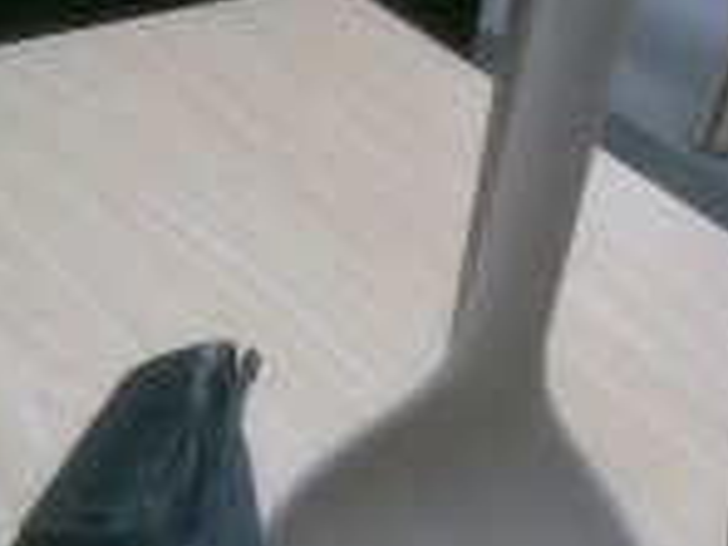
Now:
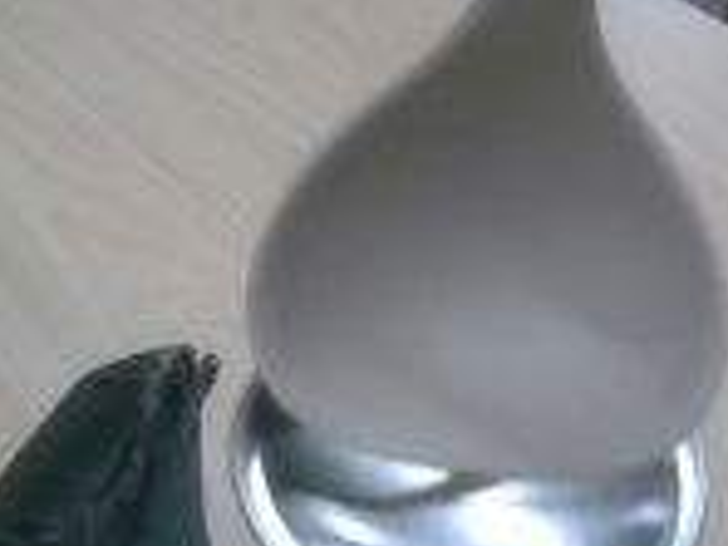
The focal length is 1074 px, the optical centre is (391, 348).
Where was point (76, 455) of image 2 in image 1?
on the gripper
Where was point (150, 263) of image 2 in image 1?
hidden
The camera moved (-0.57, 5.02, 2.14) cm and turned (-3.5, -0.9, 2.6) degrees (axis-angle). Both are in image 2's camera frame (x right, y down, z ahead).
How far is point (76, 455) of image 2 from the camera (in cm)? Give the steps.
Match in image 1: it moves with the camera, so can't triangulate
Depth ≈ 7.8 cm
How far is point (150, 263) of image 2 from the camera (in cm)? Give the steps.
Match in image 1: hidden, so can't triangulate
Depth ≈ 39.2 cm
